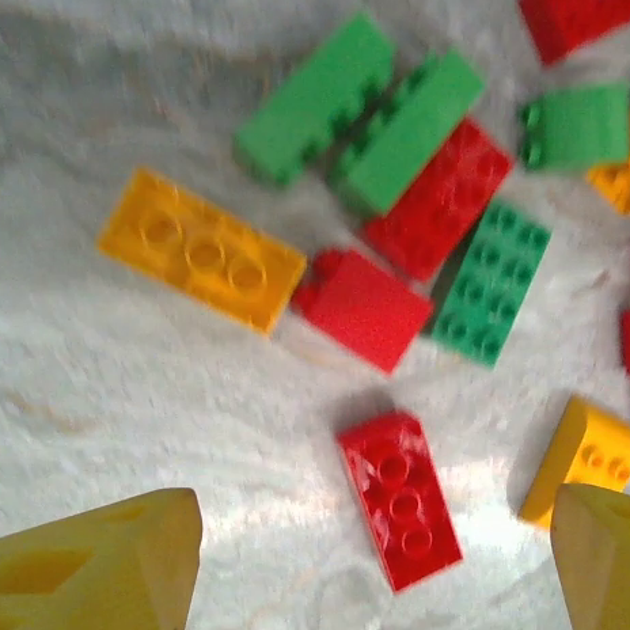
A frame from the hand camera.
(1) Suppose someone at the camera is told the orange brick at [580, 459] is rightward of the red three-stud brick at [399, 498]. Were they told the truth?
Solution: yes
(2) If the red three-stud brick at [399, 498] is struck on the side facing toward the orange brick at [580, 459], which way does it get knocked from the camera's view, right or left?
Solution: left
